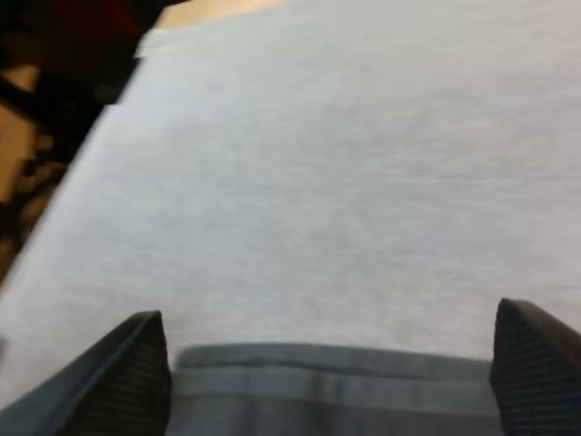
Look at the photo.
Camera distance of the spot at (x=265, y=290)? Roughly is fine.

Close to 39 centimeters.

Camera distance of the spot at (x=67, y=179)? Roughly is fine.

Close to 62 centimeters.

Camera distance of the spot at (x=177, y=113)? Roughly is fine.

Close to 56 centimeters.

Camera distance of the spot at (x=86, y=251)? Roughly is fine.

Close to 53 centimeters.

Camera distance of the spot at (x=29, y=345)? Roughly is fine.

Close to 51 centimeters.

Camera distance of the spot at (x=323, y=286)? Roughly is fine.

Close to 36 centimeters.

